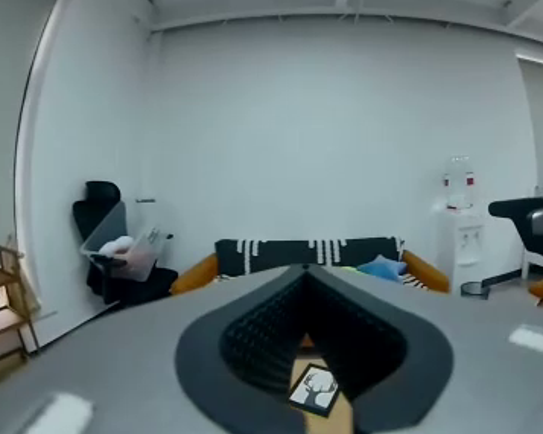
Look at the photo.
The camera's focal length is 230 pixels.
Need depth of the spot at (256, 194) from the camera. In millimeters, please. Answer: Maybe 1948 mm.
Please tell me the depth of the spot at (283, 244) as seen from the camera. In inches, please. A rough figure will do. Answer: Approximately 76 in.
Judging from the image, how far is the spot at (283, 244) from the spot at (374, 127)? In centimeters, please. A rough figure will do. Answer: About 125 cm, straight-line.
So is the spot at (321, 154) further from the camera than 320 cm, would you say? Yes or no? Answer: No
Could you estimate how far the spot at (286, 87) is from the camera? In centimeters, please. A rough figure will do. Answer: Looks like 176 cm.
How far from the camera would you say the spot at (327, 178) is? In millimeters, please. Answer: Close to 1839 mm.
